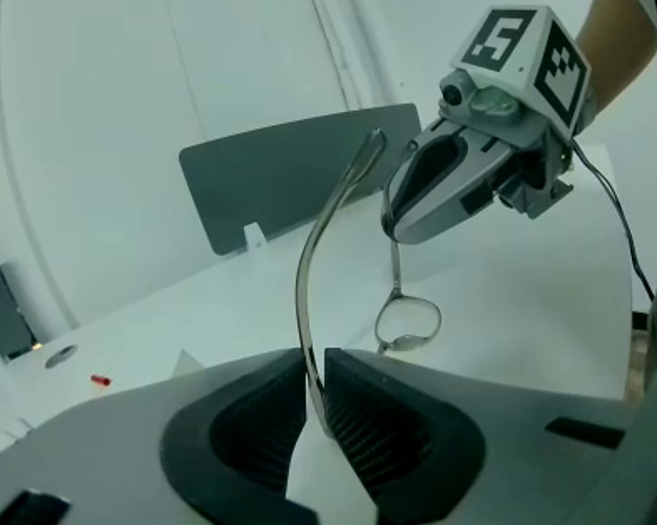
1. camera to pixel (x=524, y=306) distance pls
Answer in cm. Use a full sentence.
Measured from the camera, pixel (x=524, y=306) is 18.0 cm away.
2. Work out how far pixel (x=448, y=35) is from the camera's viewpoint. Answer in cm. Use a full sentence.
The estimated depth of pixel (x=448, y=35) from the camera is 64.3 cm.
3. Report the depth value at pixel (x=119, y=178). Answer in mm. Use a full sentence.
Pixel (x=119, y=178) lies at roughly 449 mm from the camera.
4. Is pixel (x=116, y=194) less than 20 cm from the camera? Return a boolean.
False
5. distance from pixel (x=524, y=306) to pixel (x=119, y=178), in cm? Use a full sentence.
The vector from pixel (x=524, y=306) to pixel (x=119, y=178) has a length of 72.5 cm.
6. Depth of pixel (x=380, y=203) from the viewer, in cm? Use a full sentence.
Pixel (x=380, y=203) is at a depth of 62.3 cm.
